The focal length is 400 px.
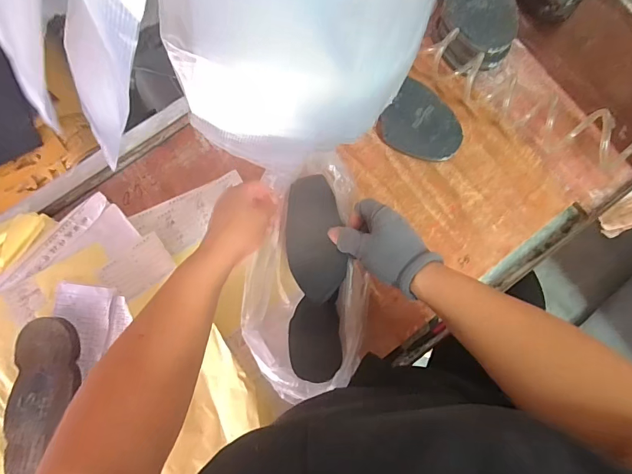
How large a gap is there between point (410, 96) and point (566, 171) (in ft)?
0.859

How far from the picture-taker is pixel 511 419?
22.1cm

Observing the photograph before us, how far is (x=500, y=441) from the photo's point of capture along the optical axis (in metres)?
0.206

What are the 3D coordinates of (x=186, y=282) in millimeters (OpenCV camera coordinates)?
(-113, 39, 350)

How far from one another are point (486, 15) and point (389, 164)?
24.6 centimetres

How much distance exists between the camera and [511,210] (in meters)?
0.604

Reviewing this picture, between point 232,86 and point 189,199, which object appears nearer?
point 232,86

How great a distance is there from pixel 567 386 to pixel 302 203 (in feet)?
0.941

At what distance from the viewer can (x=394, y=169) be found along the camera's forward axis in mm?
620

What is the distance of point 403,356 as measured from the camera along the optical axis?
0.584 metres

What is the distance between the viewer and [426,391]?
0.412m

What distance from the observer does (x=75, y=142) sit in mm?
1178

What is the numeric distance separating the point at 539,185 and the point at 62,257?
0.717m

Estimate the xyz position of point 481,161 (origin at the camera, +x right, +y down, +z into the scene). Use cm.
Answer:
(25.2, -11.4, 61.5)

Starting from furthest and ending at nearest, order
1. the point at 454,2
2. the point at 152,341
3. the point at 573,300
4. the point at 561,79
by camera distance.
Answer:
1. the point at 573,300
2. the point at 561,79
3. the point at 454,2
4. the point at 152,341

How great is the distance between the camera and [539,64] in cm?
64.3

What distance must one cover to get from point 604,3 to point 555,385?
0.681 m

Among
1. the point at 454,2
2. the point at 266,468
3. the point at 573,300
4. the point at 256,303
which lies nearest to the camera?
the point at 266,468

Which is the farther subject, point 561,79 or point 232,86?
point 561,79

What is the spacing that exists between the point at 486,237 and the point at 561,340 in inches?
12.42

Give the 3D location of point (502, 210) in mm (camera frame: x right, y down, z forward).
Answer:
(278, -40, 604)

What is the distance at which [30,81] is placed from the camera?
106.5 cm

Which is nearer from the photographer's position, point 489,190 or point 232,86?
point 232,86
